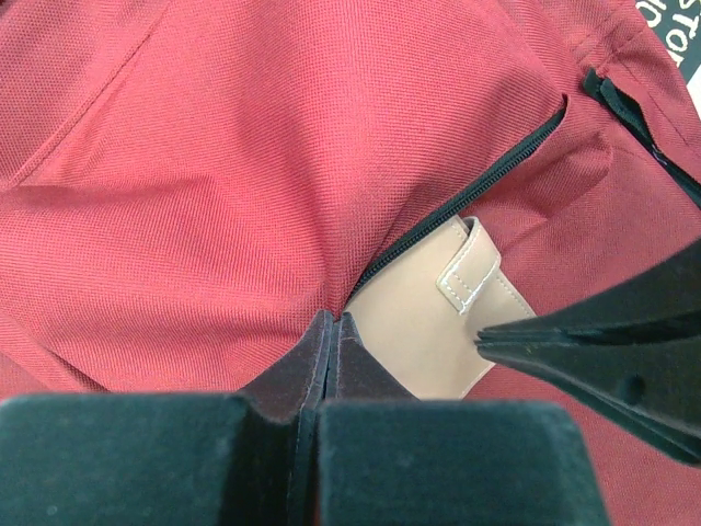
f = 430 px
distance from camera to the black zipper at (471, 189):
164mm
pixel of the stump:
Not in the image
